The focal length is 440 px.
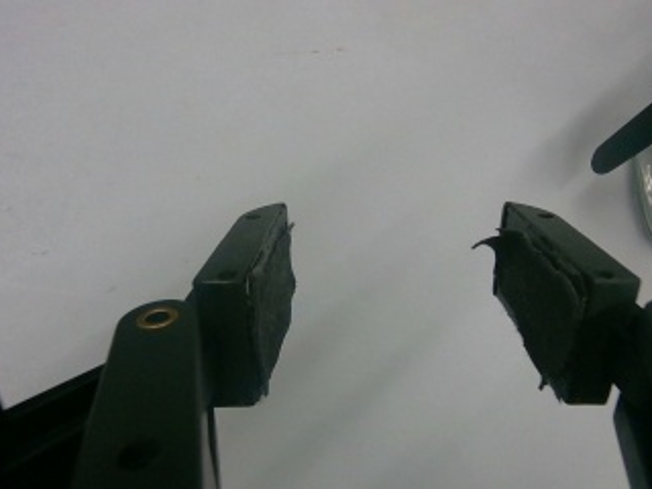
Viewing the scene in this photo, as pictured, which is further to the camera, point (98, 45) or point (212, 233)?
point (98, 45)

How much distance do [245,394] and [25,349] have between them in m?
0.13

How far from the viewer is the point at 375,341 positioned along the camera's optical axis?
0.589ft

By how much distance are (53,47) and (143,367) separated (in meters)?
0.23

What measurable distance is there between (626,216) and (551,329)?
0.18 m

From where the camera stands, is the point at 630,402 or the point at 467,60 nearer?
the point at 630,402

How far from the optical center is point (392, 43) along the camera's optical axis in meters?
0.25

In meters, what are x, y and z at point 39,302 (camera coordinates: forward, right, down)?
(0.176, -0.108, 0.022)

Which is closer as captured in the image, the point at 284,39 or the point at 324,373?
the point at 324,373

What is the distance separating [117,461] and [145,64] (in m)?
0.22

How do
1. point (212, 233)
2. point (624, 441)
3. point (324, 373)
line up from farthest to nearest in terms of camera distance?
point (212, 233) → point (324, 373) → point (624, 441)

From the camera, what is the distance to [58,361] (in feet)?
0.55

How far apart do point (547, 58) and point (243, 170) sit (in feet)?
0.65

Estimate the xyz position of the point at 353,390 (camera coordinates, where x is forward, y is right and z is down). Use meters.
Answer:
(0.171, 0.011, 0.057)

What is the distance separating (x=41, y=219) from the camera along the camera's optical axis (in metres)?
0.19

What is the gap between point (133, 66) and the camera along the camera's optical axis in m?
0.23

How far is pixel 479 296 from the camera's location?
191 millimetres

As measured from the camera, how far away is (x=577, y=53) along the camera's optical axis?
10.38 inches

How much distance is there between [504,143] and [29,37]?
0.804 ft

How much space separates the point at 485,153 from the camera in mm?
224

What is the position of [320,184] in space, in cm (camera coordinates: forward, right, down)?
(20.8, -0.2, -2.8)

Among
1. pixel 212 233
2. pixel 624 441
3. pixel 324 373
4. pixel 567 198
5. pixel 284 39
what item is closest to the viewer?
pixel 624 441

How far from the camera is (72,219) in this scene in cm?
19.1
